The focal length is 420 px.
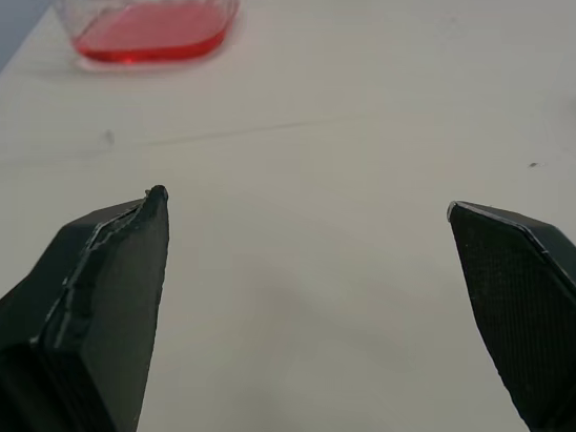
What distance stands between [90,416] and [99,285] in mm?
20

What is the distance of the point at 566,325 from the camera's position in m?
0.060

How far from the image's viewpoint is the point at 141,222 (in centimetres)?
7.7

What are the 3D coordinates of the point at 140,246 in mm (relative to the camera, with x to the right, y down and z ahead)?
(-27, 6, 75)

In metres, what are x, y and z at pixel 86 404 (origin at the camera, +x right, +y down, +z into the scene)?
(-0.029, 0.027, 0.059)

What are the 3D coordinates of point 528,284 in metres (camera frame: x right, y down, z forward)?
(0.041, 0.012, 0.068)

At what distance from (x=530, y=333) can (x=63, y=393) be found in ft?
0.242

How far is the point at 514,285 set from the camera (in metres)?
0.072

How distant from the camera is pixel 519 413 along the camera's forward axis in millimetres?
71

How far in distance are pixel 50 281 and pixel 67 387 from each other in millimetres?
15

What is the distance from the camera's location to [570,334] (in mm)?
59

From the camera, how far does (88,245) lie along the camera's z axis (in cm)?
6.6

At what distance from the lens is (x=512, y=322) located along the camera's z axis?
7.2cm

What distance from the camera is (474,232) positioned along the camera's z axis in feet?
0.288

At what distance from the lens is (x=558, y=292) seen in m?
0.061

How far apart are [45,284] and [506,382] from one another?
0.264 feet
